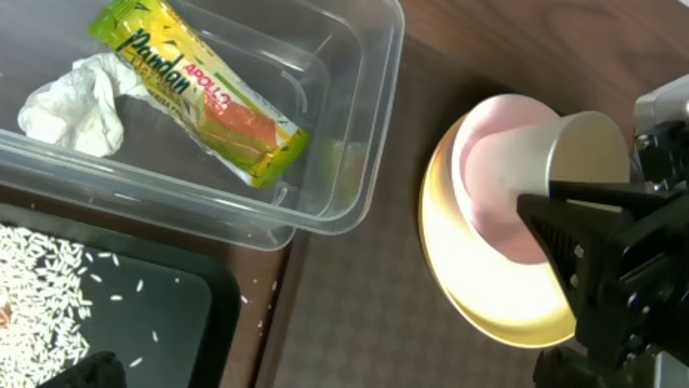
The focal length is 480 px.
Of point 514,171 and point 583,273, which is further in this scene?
point 514,171

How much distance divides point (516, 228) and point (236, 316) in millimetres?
184

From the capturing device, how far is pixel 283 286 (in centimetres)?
30.7

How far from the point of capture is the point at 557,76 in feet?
1.442

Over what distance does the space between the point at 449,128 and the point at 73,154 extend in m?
0.256

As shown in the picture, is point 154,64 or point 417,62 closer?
point 154,64

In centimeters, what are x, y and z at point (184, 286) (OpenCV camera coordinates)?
(-9.6, 5.6, 28.4)

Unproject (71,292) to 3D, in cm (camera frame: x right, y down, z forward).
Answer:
(-15.2, 5.5, 26.0)

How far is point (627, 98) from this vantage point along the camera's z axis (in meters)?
0.473

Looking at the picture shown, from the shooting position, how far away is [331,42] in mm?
300

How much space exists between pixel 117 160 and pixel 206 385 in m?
0.142

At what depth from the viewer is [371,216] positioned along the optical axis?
34.1 centimetres

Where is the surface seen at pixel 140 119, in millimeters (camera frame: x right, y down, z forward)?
(-122, -45, 283)

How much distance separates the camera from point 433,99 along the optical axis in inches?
14.90

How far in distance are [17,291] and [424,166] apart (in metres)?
0.272

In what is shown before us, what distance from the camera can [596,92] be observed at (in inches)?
17.96

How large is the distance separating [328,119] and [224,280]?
0.120 m

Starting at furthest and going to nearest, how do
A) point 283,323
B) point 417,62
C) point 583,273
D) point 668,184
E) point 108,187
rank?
point 417,62
point 283,323
point 108,187
point 583,273
point 668,184

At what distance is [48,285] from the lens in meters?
0.256

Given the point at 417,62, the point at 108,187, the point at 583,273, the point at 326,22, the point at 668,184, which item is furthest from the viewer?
the point at 417,62

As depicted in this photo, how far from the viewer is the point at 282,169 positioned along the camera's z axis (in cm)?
30.8

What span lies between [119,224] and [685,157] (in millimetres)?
278
